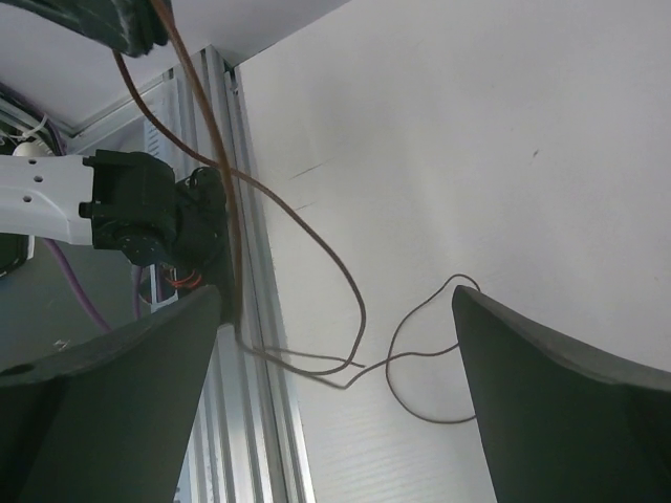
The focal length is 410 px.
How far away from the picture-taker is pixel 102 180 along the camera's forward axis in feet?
1.104

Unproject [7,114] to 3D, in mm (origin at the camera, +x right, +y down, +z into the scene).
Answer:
(-464, -200, 571)

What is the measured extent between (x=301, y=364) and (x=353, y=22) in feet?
1.311

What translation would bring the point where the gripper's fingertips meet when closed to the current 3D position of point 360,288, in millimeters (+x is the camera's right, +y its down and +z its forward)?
(23, 12, 234)

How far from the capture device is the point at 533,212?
34.2cm

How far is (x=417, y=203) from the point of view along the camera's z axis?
385 mm

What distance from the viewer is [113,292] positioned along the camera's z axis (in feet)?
1.688

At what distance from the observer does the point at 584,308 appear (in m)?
0.307

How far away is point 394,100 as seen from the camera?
43.1cm

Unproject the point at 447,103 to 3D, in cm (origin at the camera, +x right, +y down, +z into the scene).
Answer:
(11.0, -15.3, 40.5)

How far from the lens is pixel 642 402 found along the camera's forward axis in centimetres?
5.9

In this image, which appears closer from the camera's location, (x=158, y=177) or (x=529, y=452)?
(x=529, y=452)

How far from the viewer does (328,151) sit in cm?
44.5

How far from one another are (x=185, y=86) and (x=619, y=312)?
0.580 metres

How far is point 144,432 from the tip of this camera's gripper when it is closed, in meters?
0.074

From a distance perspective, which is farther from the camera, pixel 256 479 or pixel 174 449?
pixel 256 479

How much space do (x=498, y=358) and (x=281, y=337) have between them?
310mm

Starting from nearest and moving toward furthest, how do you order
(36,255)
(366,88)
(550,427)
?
(550,427)
(366,88)
(36,255)

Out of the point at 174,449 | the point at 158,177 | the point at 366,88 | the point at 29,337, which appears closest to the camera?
the point at 174,449

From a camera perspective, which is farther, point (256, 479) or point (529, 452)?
point (256, 479)

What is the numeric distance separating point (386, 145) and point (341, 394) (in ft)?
0.812

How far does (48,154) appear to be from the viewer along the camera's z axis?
23.89 inches

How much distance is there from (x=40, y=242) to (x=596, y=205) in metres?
0.707

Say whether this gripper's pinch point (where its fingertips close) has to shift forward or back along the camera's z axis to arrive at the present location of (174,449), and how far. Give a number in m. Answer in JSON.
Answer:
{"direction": "back", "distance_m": 0.037}

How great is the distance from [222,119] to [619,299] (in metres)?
0.471

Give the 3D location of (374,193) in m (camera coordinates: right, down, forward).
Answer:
(0.038, -0.063, 0.407)

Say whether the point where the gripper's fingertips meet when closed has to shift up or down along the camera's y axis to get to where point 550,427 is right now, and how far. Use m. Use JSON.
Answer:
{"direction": "down", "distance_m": 0.018}
